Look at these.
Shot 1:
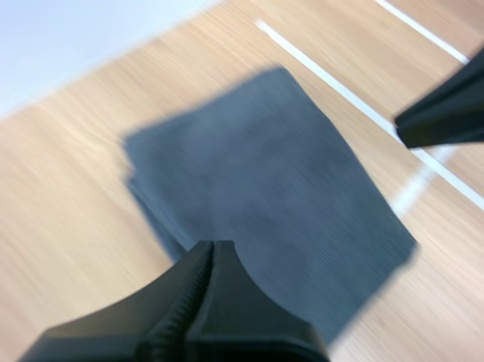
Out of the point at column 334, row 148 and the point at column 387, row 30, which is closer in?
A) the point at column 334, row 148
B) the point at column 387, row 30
A
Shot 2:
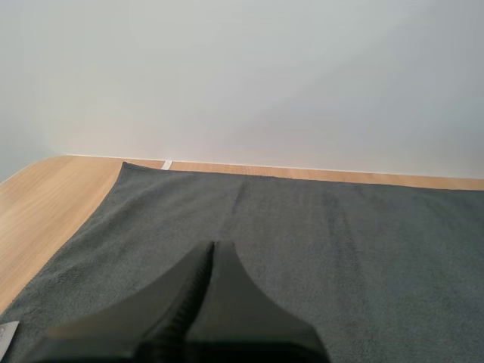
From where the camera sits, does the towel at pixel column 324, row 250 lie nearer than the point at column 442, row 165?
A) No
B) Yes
B
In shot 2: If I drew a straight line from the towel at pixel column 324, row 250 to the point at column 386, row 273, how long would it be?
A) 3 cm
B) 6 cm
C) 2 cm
B
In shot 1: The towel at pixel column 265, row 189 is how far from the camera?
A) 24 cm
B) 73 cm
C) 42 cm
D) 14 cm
A
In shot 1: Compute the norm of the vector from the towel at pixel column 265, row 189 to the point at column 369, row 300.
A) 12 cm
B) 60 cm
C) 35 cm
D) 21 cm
A
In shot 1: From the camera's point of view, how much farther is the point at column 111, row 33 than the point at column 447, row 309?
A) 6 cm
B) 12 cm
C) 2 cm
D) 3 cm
A
